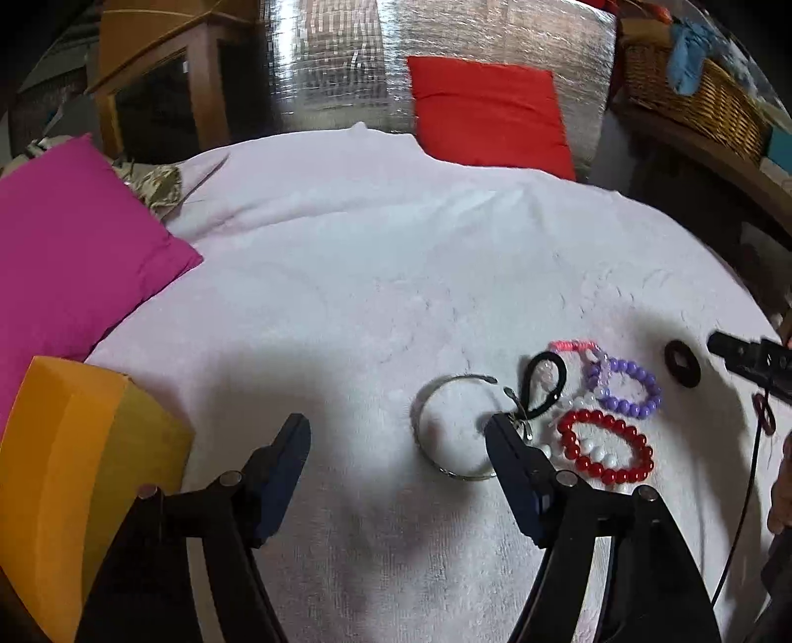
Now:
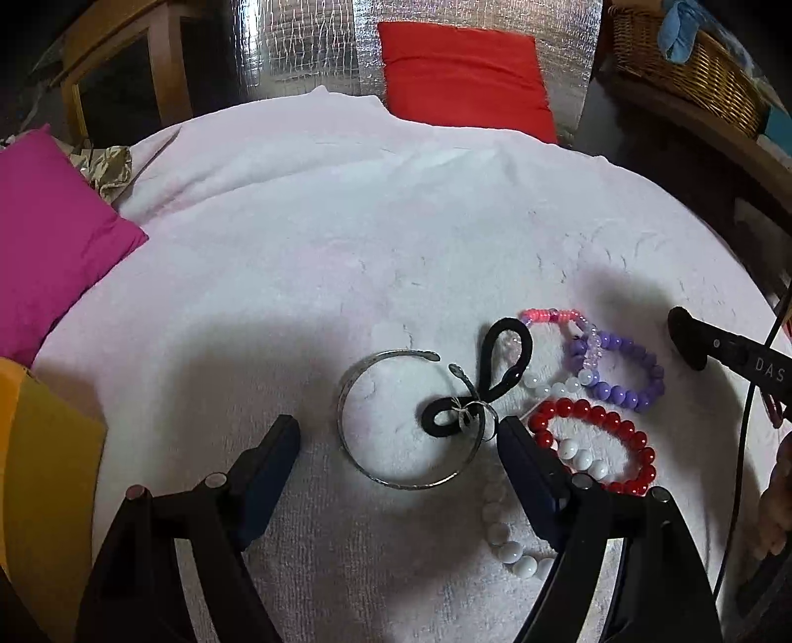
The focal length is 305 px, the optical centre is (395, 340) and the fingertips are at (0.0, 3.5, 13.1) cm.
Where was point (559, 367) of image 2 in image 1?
[579, 385]
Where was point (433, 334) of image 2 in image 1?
[485, 361]
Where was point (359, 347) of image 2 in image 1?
[428, 370]
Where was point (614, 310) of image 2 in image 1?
[623, 341]
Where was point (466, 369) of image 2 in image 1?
[512, 388]
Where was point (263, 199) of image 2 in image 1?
[319, 233]
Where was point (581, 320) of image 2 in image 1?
[595, 349]
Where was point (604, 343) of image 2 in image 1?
[613, 367]
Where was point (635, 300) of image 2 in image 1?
[641, 332]
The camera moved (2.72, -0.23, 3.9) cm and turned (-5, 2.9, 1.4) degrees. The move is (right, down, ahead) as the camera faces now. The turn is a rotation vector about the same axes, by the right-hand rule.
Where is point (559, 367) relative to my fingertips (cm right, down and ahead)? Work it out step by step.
Match in image 1: (579, 385)
Lens distortion: too large to triangulate
Depth ≈ 13.7 cm
Right of the camera ≈ 8.3 cm
Down from the camera ≈ 1.4 cm
Offset = (right, down, depth) - fingertips = (8.3, 1.4, 13.7) - (0.0, 3.5, 13.1) = (8.3, -2.1, 0.6) cm
Between the fingers? no
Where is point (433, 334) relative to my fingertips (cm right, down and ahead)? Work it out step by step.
Match in image 1: (485, 361)
Lens distortion: small
Corrected for the turn = (485, 361) rotated by (5, -2.9, -1.4) degrees = (468, 332)
Disparity in x = 468 - 433 = 35 px
Pixels from centre = 468 - 395 = 73 px
Depth = (focal length * move right - pixels from centre * move ahead) / disparity = (305 * 2.72 - 73 * 3.9) / 35 = (829.6 - 284.7) / 35 = 544.9 / 35 = 15.6 cm
Right of the camera = (x - centre x) * depth / focal length = (433 - 395) * 15.6 / 305 = 1.9 cm
Down from the camera = (y - centre y) * depth / focal length = (334 - 340) * 15.6 / 305 = -0.3 cm
Offset = (right, down, depth) - fingertips = (1.9, -0.3, 15.6) - (0.0, 3.5, 13.1) = (1.9, -3.8, 2.5) cm
Between the fingers? no
